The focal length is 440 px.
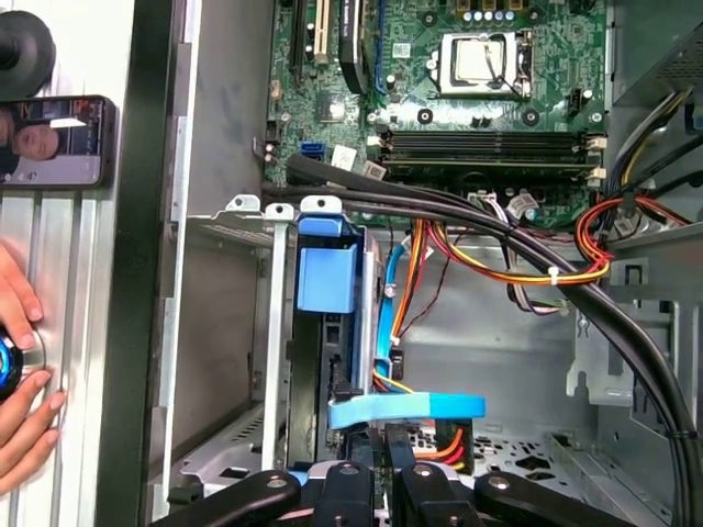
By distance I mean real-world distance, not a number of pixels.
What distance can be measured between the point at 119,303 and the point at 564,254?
0.277 meters

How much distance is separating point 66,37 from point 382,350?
39.4 centimetres

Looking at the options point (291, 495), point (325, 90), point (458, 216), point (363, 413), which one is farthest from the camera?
point (325, 90)

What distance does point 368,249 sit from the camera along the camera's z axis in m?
0.203

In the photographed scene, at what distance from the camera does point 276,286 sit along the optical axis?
0.607ft

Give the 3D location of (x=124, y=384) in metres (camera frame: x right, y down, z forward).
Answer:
(-0.090, 0.046, 0.171)

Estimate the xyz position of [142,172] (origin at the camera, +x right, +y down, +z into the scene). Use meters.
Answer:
(-0.085, -0.039, 0.175)

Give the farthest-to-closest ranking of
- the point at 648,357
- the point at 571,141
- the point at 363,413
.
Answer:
the point at 571,141
the point at 648,357
the point at 363,413

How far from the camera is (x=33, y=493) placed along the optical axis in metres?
0.361

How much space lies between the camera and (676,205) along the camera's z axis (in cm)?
30.1

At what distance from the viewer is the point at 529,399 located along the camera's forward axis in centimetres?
31.4

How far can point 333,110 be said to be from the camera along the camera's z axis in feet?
1.071

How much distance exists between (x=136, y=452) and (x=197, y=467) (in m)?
0.030

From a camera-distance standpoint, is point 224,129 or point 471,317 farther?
point 471,317

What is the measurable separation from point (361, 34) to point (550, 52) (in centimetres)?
14.7

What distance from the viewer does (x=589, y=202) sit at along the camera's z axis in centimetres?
29.7

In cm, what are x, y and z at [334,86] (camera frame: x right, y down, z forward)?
(-1.3, -13.8, 32.8)

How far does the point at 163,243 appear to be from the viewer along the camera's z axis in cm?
17.6

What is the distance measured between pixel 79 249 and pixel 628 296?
41.5cm

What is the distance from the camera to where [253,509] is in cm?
9.3

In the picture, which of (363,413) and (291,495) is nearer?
(291,495)

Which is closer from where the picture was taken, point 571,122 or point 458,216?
point 458,216

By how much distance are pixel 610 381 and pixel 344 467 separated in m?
0.207
